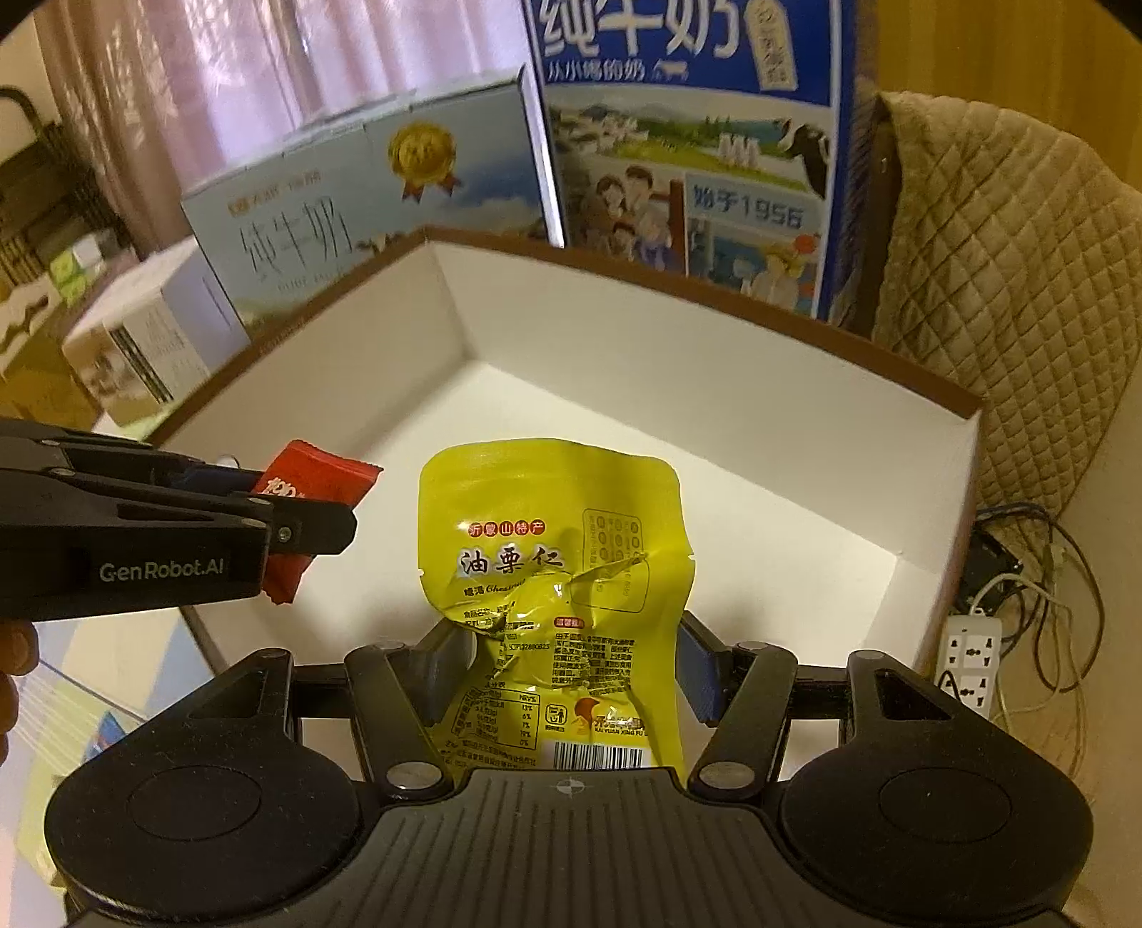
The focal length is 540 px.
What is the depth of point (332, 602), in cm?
28.6
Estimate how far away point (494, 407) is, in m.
0.364
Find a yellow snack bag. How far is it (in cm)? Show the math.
Position in the image: (557, 549)
Endpoints: (436, 608), (683, 606)
Apparent span = √((683 − 436)² + (608 − 606)²) = 247 px
True span ≈ 6.0 cm
Depth = focal length × true span ÷ apparent span = 540 × 6.0 ÷ 247 = 13.1 cm
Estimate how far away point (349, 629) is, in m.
0.273
